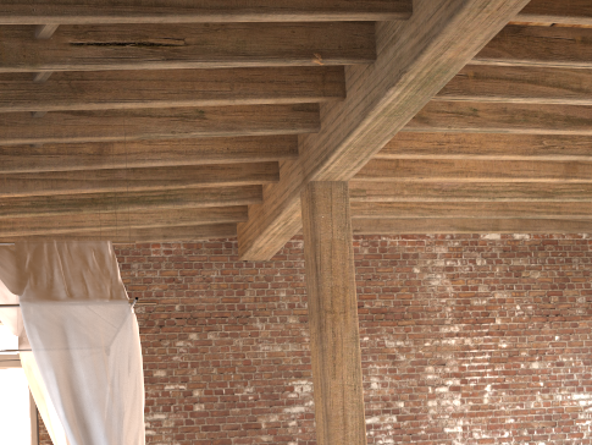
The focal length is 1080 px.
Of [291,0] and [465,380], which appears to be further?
[465,380]

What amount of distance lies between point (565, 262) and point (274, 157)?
4.37 metres

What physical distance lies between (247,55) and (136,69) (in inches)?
24.5

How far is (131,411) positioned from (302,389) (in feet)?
13.3

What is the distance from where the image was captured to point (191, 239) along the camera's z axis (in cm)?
1016

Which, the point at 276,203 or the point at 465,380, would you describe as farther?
the point at 465,380

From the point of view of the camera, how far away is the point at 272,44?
6.29m

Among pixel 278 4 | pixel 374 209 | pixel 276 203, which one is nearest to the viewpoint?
pixel 278 4

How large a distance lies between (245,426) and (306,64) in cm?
450

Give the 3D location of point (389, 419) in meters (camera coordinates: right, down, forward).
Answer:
(0.91, 1.89, 10.25)

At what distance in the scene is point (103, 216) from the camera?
940 cm

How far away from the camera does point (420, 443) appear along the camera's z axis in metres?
10.3

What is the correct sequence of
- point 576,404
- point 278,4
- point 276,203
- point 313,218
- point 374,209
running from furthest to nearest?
point 576,404 → point 374,209 → point 276,203 → point 313,218 → point 278,4

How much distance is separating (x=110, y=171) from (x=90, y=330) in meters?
2.30

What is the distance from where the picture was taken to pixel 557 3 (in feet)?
20.2

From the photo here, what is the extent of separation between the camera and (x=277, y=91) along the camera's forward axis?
22.6 feet

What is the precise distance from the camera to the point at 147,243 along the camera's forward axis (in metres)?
10.1

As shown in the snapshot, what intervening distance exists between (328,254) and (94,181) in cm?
191

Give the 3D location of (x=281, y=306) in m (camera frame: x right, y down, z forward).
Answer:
(-0.14, 0.79, 10.27)

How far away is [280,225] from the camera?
8991 mm

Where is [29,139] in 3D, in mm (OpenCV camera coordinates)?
(-1696, -512, 7007)

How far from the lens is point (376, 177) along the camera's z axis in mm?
8845
